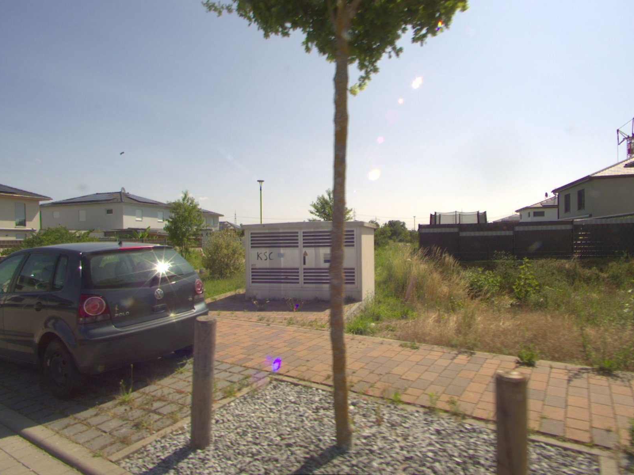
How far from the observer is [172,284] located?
172 inches

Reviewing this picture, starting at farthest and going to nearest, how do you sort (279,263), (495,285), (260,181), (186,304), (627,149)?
(627,149), (260,181), (495,285), (279,263), (186,304)

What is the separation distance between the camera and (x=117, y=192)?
164ft

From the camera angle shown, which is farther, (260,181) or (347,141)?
(260,181)

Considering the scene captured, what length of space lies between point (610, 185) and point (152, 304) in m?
39.4

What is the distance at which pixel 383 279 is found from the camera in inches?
472

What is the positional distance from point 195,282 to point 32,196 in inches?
1594

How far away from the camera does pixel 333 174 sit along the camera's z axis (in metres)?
2.45

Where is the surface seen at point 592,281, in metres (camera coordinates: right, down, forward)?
(11.53, 1.78, 16.07)

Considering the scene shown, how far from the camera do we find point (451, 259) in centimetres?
1655

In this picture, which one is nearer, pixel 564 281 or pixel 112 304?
pixel 112 304

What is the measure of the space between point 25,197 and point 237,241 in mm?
31292

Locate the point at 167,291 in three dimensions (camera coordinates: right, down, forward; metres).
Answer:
(-1.62, 0.56, 4.21)

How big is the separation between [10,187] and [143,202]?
13.4 metres

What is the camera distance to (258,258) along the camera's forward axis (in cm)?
915

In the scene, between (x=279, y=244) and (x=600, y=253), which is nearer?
(x=279, y=244)

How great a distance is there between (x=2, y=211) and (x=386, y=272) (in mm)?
37326

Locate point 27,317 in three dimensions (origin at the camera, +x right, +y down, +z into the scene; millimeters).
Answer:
(-2920, 777, 3952)

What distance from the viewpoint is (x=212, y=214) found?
65284mm

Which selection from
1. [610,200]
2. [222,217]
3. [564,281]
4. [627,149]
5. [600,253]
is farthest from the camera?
[627,149]

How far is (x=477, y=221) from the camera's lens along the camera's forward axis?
1971 centimetres

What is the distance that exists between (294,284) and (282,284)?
0.29 metres

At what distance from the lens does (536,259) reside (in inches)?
726
